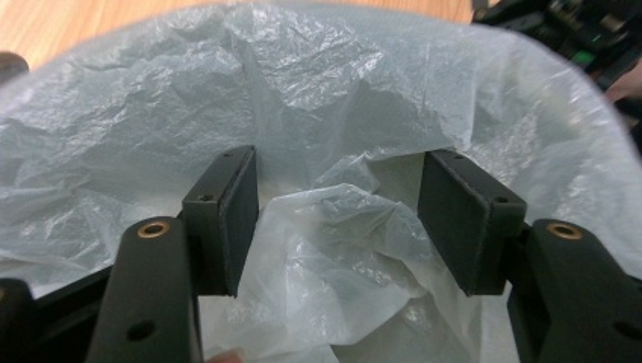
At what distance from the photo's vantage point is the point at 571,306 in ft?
0.18

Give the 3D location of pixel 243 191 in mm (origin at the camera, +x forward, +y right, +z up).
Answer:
(92, -22, -3)

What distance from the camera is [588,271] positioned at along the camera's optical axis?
6.1 centimetres

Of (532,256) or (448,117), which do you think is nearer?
(532,256)

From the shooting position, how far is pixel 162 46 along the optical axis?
0.12 meters

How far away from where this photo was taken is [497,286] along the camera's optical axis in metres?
0.08

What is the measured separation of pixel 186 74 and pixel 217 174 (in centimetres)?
4.5

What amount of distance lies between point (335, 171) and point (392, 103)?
1.15 inches

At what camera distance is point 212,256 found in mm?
78

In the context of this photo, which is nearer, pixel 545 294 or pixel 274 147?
pixel 545 294

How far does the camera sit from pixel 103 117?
11.2 cm

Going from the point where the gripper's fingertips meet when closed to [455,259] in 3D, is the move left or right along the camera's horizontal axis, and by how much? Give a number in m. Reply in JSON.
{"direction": "right", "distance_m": 0.033}

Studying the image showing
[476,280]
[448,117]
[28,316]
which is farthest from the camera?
[448,117]

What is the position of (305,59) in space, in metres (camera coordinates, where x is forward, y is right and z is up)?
(0.111, -0.005, 0.041)

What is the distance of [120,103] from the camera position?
0.11m

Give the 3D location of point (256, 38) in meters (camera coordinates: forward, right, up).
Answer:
(0.113, -0.022, 0.049)

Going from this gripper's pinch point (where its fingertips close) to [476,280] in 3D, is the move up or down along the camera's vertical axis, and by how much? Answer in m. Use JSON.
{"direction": "down", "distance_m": 0.029}

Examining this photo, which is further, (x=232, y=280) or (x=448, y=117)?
(x=448, y=117)

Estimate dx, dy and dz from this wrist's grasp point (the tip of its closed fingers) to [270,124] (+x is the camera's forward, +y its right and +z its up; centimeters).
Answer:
(0.5, -2.2, 1.5)

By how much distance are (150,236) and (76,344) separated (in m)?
0.03

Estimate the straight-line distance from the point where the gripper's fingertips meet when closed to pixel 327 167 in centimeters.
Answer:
0.6

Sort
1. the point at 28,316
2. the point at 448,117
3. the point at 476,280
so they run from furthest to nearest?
the point at 448,117
the point at 476,280
the point at 28,316

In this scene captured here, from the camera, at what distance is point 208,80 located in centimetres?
11.2

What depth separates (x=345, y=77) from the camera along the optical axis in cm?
10.8

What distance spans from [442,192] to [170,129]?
0.09m

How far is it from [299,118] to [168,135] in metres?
0.05
